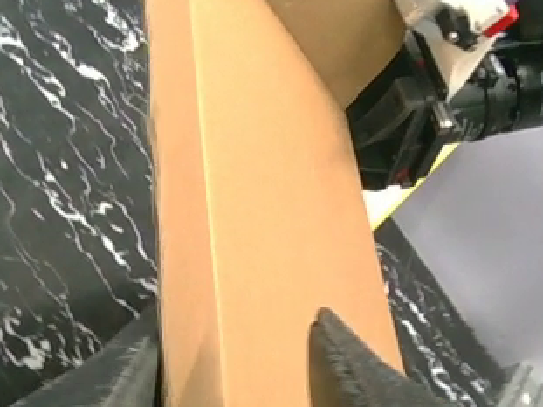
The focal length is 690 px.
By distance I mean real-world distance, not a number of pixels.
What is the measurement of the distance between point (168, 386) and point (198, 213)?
0.040m

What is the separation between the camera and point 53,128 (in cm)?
57.9

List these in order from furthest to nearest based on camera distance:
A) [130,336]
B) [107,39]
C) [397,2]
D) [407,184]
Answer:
[107,39] > [407,184] > [397,2] > [130,336]

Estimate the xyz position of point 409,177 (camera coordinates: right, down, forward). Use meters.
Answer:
(0.092, -0.017, 0.465)

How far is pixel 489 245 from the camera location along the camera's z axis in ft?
2.871

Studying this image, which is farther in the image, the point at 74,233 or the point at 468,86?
the point at 74,233

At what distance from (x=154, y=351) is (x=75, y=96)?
0.538 m

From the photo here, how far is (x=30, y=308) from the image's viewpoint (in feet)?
1.560

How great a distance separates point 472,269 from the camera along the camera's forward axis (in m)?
0.888

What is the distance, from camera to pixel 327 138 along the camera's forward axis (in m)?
0.372

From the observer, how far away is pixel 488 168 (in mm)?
847

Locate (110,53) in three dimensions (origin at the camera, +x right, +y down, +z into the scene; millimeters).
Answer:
(-159, -148, 680)

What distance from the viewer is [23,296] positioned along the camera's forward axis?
18.75 inches

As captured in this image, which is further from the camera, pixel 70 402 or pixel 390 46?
pixel 390 46

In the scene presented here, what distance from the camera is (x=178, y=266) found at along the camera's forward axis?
0.426 feet

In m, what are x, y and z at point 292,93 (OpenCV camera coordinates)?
(0.010, -0.054, 0.340)

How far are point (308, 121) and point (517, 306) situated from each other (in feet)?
2.077

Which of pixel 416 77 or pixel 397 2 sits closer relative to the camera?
pixel 397 2

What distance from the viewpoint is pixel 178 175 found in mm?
143

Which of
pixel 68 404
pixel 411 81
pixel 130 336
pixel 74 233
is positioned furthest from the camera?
pixel 74 233

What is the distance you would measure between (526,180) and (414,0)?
0.522 metres

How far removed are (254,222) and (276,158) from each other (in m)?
0.057

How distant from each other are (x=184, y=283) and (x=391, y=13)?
1.001 ft
